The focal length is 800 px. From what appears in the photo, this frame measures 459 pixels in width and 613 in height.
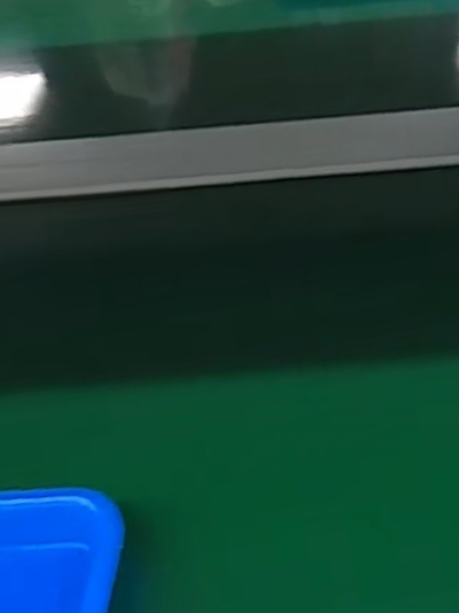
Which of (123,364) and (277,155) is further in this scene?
(277,155)

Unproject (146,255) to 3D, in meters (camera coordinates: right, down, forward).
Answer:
(-0.077, -0.049, 0.767)

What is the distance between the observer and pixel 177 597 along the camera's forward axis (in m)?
0.723

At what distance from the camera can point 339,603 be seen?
2.335 ft

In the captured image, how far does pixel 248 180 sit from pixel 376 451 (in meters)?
0.278

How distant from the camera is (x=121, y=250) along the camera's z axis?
2.542 feet

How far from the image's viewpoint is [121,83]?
4.090 ft

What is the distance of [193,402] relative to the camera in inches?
29.84

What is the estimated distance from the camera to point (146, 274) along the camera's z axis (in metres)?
0.768

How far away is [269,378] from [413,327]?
0.144 metres

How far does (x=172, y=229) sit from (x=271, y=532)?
0.954 feet

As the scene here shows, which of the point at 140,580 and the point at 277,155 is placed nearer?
the point at 140,580

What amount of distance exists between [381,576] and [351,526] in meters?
0.049

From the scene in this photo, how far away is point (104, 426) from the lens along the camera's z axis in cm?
75.3

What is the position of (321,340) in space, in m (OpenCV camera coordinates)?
(0.088, 0.031, 0.752)

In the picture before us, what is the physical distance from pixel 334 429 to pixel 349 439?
0.053ft

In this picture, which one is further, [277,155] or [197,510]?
[277,155]

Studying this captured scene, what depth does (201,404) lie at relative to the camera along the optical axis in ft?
2.485

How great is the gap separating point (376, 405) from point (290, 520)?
0.128 m

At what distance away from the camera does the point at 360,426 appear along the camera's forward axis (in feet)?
2.431

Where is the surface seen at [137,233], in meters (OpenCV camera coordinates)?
(-0.086, -0.070, 0.773)
